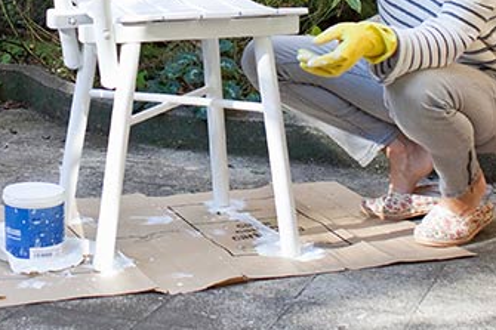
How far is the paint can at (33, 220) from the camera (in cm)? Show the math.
Edge pixels: (30, 181), (30, 258)
Physical span ≈ 16.5 cm
Span in the image = 258 - 181 = 77 px
Focal length ≈ 1320 px
Distance = focal length · physical span / span in the image = 1320 · 16.5 / 77 = 282.9 cm
